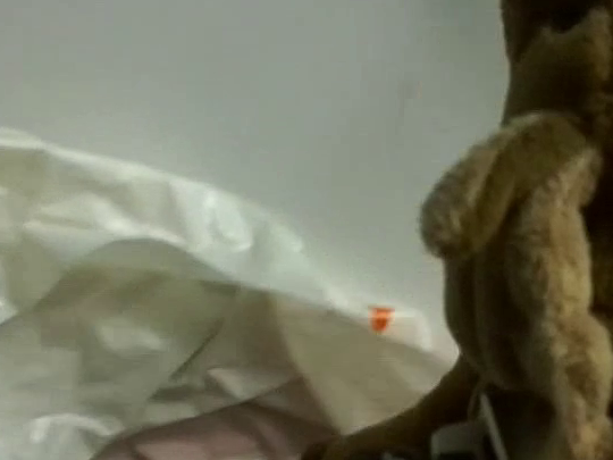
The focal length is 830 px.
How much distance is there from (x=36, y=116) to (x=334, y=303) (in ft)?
0.38

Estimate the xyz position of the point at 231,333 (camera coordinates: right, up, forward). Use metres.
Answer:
(-0.026, -0.036, 0.294)

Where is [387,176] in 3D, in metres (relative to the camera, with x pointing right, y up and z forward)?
(0.028, 0.018, 0.284)

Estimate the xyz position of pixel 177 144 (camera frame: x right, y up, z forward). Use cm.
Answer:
(-4.2, 2.8, 29.0)

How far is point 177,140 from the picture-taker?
0.29m

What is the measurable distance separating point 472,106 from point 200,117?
0.09 metres

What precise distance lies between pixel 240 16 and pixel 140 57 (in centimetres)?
3.6

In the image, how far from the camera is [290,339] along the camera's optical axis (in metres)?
0.29

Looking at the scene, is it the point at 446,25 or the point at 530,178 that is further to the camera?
the point at 446,25

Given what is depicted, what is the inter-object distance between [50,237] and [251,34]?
91 millimetres

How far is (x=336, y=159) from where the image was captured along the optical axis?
11.23 inches

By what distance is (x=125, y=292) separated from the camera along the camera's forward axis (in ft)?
0.95

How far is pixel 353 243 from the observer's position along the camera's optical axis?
0.950 feet

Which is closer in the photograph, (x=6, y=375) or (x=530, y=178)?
(x=530, y=178)

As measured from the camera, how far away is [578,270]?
0.373 feet

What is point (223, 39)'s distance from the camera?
0.924 feet

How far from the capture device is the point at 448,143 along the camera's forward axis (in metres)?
0.28

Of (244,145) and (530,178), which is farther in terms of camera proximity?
(244,145)

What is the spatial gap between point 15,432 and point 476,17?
0.677 ft

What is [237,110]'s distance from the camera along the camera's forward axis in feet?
0.94

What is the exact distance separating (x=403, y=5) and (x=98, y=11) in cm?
9.8
